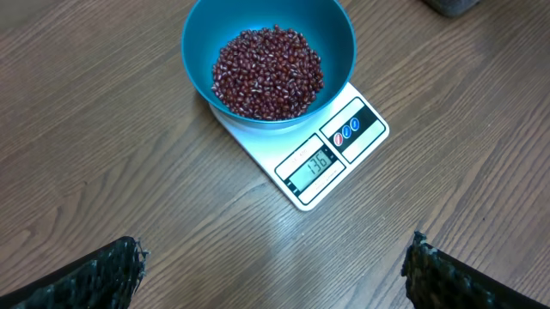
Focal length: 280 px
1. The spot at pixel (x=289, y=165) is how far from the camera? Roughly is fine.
The camera sees the spot at pixel (x=289, y=165) at a depth of 13 inches.
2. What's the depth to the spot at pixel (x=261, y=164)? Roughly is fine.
Measured from the camera, the spot at pixel (x=261, y=164) is 13 inches away.
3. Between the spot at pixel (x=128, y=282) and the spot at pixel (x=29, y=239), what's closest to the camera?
Between the spot at pixel (x=128, y=282) and the spot at pixel (x=29, y=239), the one more in the foreground is the spot at pixel (x=128, y=282).
